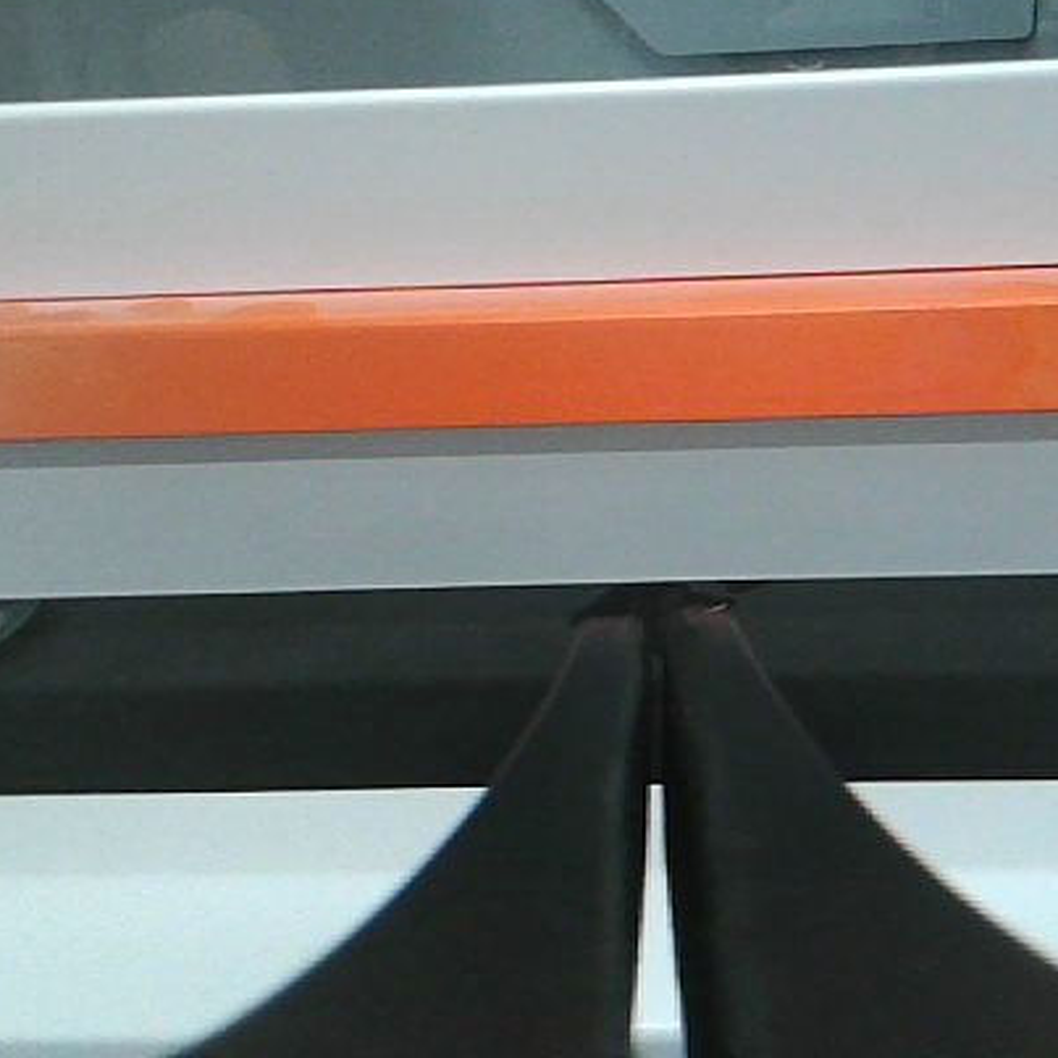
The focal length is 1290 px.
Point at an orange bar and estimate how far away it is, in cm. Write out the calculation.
Pixel: (647, 345)
Opposite edges: (643, 281), (647, 421)
Apparent size = sqrt((647 - 643)**2 + (421 - 281)**2) = 140 px
Real size ~ 2.7 cm
Depth = focal length * real size / apparent size = 1290 * 2.7 / 140 = 24.9 cm
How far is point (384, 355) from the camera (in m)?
0.233
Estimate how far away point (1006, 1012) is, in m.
0.058
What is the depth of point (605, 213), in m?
0.246
